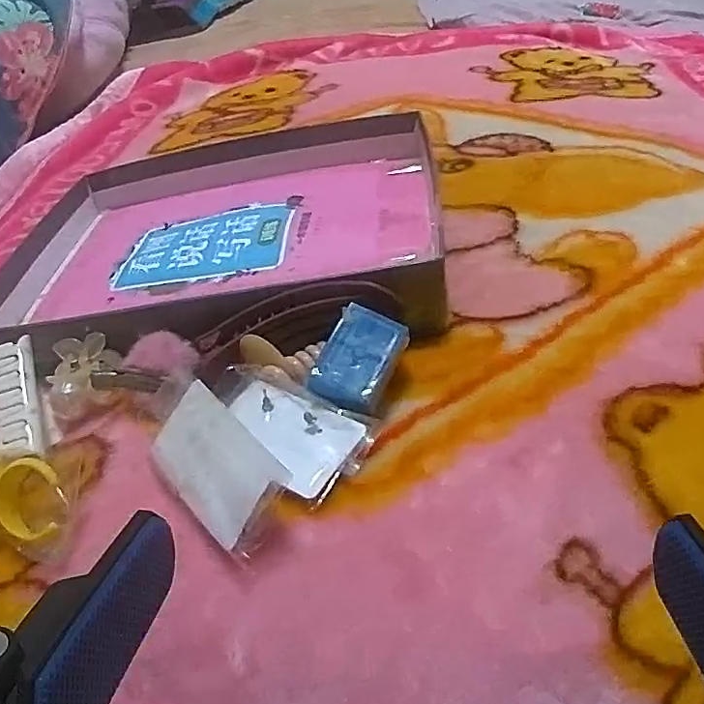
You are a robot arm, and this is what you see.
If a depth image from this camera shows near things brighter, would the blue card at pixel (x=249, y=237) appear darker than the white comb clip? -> Yes.
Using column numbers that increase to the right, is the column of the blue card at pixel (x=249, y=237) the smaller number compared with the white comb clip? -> No.
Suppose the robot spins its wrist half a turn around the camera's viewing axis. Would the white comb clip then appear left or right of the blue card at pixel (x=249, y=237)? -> Right.
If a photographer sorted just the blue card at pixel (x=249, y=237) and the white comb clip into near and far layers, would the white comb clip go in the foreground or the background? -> The foreground.
